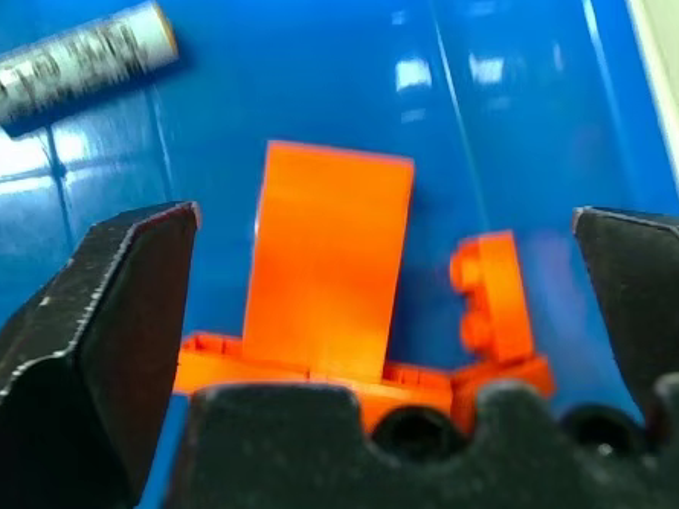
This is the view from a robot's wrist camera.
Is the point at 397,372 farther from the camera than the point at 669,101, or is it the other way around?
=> the point at 669,101
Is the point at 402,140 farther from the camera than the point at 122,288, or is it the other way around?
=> the point at 402,140
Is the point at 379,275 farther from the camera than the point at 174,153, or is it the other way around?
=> the point at 174,153
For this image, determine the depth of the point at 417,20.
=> 6.4 inches
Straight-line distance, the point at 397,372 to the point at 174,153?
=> 3.0 inches
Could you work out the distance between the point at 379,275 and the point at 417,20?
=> 3.1 inches
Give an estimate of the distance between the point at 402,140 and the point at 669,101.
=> 3.3 inches
